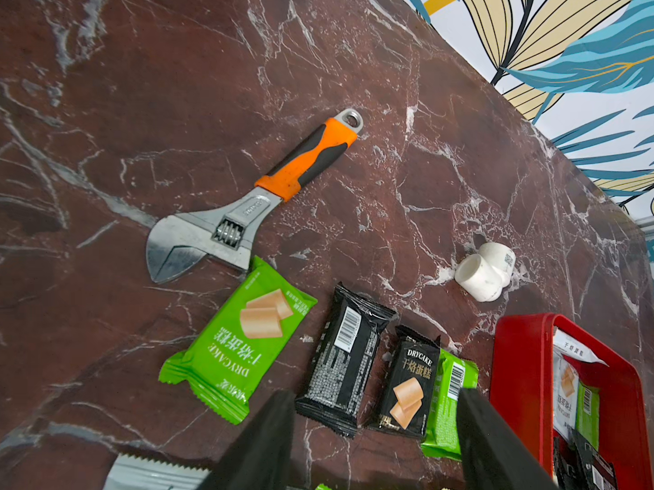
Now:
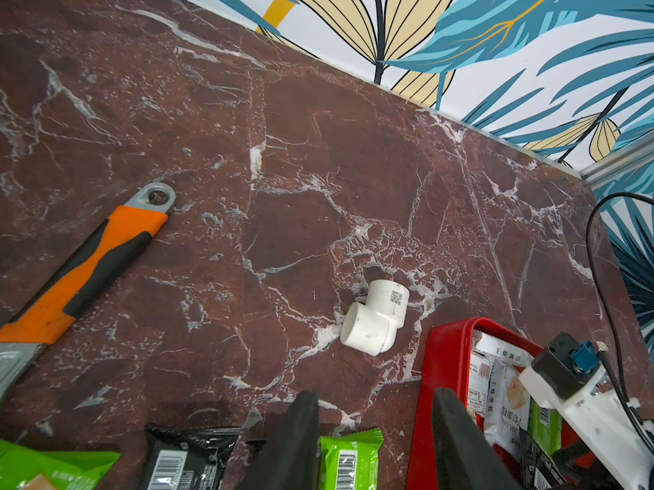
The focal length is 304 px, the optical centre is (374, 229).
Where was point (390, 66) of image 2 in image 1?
[510, 74]
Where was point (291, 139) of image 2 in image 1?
[434, 109]
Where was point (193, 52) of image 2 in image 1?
[376, 16]
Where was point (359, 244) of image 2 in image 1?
[472, 212]
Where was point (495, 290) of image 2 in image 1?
[563, 292]
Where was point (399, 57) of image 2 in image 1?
[521, 69]
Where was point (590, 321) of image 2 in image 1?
[631, 350]
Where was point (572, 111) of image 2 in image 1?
[651, 160]
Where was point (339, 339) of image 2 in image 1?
[455, 280]
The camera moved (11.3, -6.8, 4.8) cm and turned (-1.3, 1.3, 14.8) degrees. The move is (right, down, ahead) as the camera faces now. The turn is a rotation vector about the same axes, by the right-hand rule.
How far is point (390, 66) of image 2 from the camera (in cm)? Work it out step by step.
Same point in image 1: (510, 74)
Lens distortion: small, but non-square pixels can throw off triangulation
Depth ≈ 42.3 cm
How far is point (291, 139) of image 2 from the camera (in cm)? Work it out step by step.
Same point in image 1: (434, 109)
Lens distortion: small, but non-square pixels can throw off triangulation
Depth ≈ 31.6 cm
